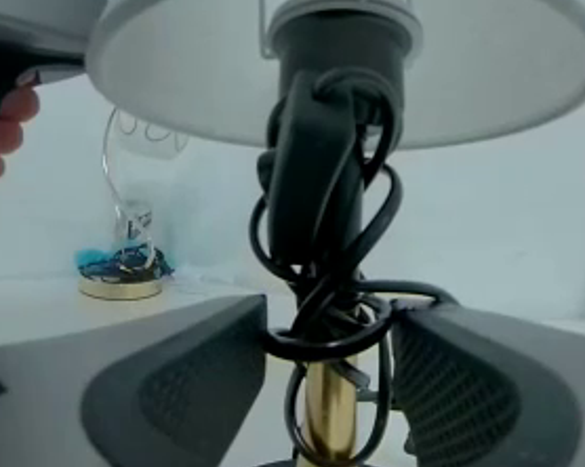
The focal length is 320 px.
depth at the spot at 537,150 = 407 mm.
point-to-point distance the spot at 583,205–the spot at 436,234 = 245 mm.
more distant of the spot at 495,377 / the spot at 436,234 = The spot at 436,234.
